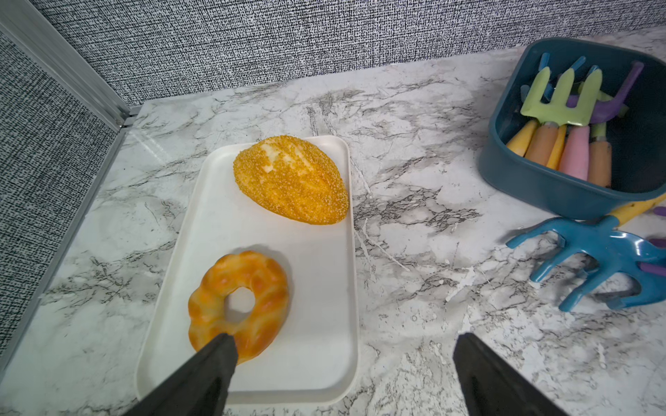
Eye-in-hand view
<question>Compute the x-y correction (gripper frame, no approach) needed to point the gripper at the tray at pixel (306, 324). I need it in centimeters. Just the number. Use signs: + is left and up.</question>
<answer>3.5, -11.6</answer>
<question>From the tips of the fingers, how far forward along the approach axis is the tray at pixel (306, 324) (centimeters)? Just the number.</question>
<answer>10.2</answer>
